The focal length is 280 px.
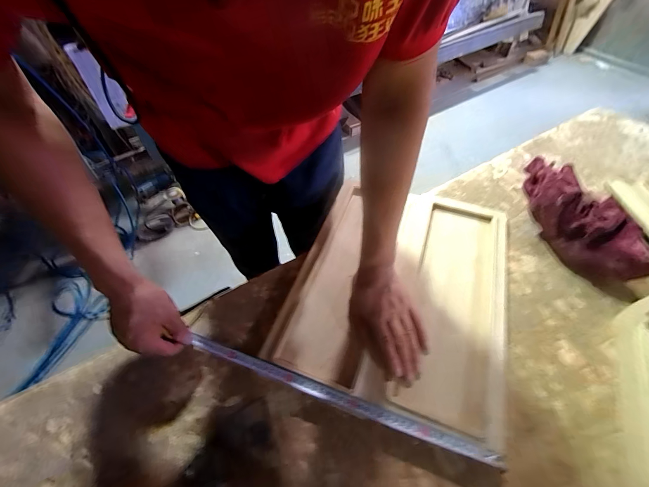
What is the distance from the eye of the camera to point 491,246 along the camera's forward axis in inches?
21.97

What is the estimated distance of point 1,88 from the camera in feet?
0.971

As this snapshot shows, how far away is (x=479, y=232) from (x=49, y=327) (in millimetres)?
2092

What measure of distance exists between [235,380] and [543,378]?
475 millimetres

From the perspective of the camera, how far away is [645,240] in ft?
1.708

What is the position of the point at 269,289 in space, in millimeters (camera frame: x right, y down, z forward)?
(-104, 87, 529)

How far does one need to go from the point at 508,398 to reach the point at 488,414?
46mm

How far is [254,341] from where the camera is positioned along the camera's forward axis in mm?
463

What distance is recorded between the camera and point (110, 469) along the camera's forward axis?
14.49 inches

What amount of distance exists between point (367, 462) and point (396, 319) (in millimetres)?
196

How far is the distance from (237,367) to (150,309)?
16.0cm

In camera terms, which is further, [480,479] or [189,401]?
[189,401]

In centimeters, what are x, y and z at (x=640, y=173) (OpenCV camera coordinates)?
(76.0, -16.8, 67.1)

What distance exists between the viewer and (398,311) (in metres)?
0.453

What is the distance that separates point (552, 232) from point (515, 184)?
0.185m

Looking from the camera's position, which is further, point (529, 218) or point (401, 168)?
point (529, 218)

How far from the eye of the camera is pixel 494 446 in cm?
36.3

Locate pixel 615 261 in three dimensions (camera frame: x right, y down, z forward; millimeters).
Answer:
(502, 32, 483)

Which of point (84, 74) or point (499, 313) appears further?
point (84, 74)

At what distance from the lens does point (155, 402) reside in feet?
1.369

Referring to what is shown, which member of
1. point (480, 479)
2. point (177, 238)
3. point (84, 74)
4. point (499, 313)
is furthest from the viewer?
point (177, 238)

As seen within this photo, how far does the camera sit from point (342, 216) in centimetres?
60.8

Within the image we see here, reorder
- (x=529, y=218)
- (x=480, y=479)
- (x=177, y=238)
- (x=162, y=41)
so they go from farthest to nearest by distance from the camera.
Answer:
(x=177, y=238) > (x=529, y=218) > (x=480, y=479) > (x=162, y=41)
